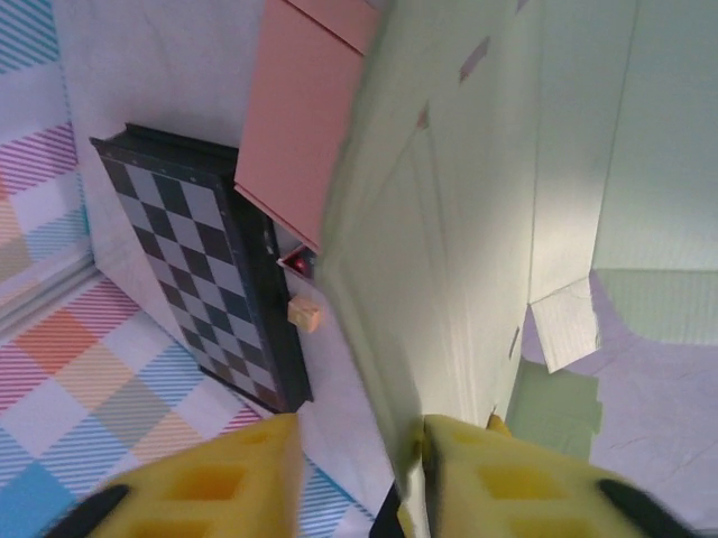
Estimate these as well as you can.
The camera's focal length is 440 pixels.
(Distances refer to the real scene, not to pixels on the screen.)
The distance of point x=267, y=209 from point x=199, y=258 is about 14.6 cm.
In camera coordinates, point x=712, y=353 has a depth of 24.8 cm.
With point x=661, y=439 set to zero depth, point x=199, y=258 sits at 13.3 cm.
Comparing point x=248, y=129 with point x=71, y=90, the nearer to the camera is point x=248, y=129.
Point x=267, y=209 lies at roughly 32.8 cm from the camera.
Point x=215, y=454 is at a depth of 7.2 cm.
